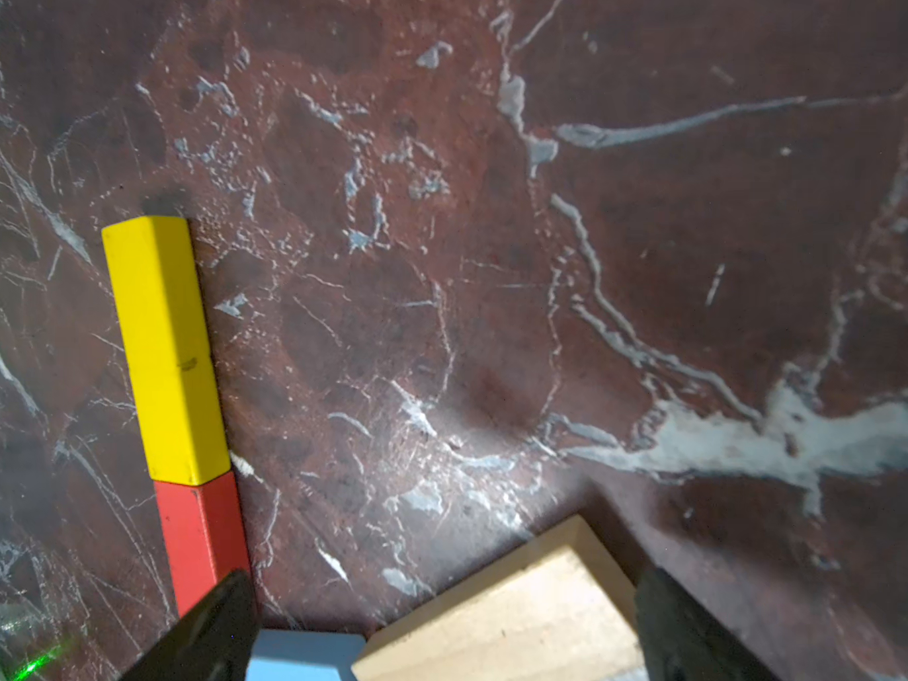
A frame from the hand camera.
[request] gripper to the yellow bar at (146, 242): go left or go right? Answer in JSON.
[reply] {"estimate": "left"}
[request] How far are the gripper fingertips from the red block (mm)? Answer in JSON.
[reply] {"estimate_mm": 113}
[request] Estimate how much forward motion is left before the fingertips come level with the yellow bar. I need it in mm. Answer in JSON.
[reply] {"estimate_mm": 87}
